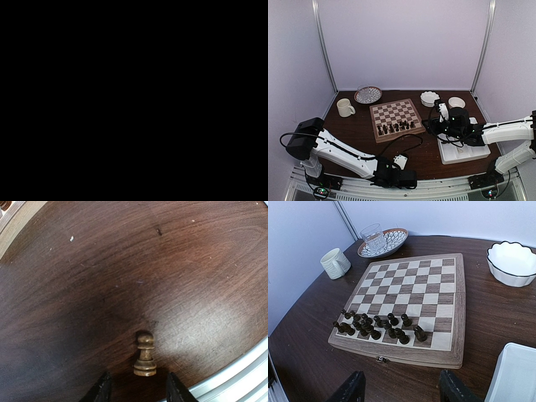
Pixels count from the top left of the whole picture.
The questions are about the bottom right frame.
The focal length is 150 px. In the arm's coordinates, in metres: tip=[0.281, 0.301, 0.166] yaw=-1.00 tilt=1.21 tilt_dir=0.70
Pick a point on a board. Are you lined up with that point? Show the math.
Board: at (411, 288)
Spot straight below the gripper: (435, 398)
Offset right in the image ≈ -0.018 m
Offset up in the image ≈ 0.229 m
Image right, in the arm's axes = (cos(yaw), sin(yaw)) = (cos(-1.00), sin(-1.00)) = (0.540, -0.841)
Image up, in the arm's axes = (-sin(yaw), cos(yaw)) = (0.841, 0.540)
Move = offset right * image right + offset up * image up = -0.018 * (0.540, -0.841) + 0.229 * (0.841, 0.540) = (0.183, 0.139) m
Target = tip + move = (0.281, 0.301) + (0.183, 0.139) = (0.464, 0.440) m
Distance to move = sqrt(0.183^2 + 0.139^2) = 0.230 m
Lined up (within 0.02 m)? 0.230 >= 0.02, so no
